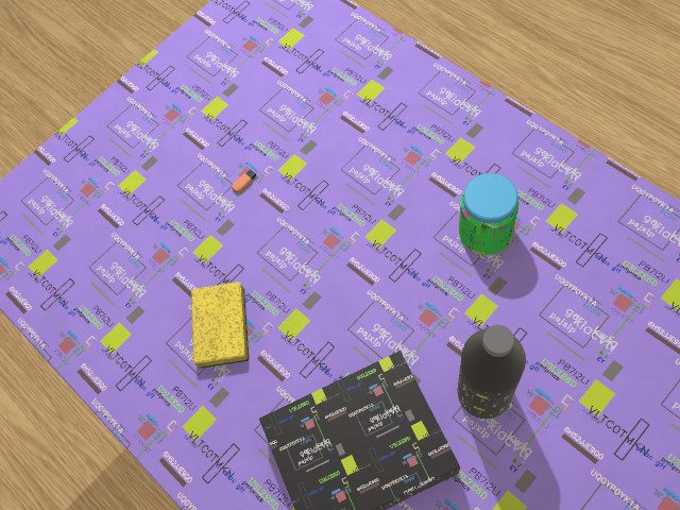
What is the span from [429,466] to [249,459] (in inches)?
9.37

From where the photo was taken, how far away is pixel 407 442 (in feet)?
2.740

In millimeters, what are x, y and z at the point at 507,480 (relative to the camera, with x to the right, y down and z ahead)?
(204, 276, 856)

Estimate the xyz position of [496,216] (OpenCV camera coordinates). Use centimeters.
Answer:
(19.9, -4.9, 88.8)

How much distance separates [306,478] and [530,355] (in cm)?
33.0

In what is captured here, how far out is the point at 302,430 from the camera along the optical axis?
85.6cm

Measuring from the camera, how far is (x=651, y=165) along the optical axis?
1.995 meters

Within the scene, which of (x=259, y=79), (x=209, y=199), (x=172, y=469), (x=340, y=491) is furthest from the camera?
(x=259, y=79)

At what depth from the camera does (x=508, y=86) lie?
2168 mm

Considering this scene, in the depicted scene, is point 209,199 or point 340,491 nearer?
point 340,491

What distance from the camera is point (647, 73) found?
2.127m

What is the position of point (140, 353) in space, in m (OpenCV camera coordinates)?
(-0.280, 0.138, 0.985)

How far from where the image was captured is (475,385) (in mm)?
766

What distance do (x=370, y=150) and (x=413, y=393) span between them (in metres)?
0.401

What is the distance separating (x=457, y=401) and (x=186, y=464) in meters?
0.361

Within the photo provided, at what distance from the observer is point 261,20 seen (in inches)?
48.07

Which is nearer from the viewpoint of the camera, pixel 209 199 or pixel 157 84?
pixel 209 199

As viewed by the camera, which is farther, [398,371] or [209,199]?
[209,199]

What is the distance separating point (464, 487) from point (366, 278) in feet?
1.005

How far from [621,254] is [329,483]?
49.9cm

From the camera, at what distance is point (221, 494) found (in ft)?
2.919

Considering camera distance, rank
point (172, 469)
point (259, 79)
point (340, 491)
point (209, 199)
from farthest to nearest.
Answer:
point (259, 79) > point (209, 199) > point (172, 469) > point (340, 491)

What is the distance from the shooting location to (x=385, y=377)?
87.1 centimetres
